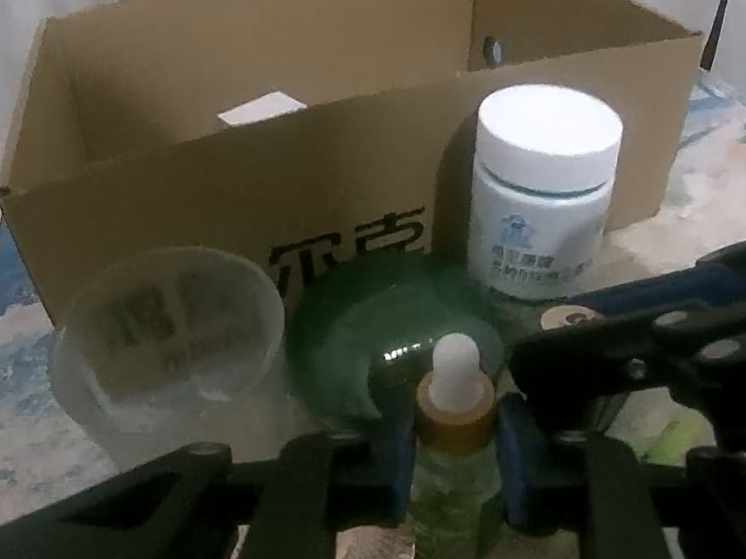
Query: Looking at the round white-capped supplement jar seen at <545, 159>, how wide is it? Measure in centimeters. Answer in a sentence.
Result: From the image, the width of the round white-capped supplement jar seen at <545, 159> is estimated at 5.1 cm.
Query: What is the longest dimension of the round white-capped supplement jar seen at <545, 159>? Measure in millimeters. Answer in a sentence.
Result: End to end, the round white-capped supplement jar seen at <545, 159> spans about 82 mm.
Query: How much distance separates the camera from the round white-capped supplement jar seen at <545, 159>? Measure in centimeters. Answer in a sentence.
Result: The round white-capped supplement jar seen at <545, 159> sits 20.6 cm from the camera.
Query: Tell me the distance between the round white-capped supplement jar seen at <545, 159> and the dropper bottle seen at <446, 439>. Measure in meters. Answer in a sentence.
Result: The actual distance between the round white-capped supplement jar seen at <545, 159> and the dropper bottle seen at <446, 439> is close to 0.104 m.
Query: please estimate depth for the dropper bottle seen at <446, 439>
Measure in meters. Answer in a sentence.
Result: Seen from the camera, the dropper bottle seen at <446, 439> lies at a depth of 0.140 m.
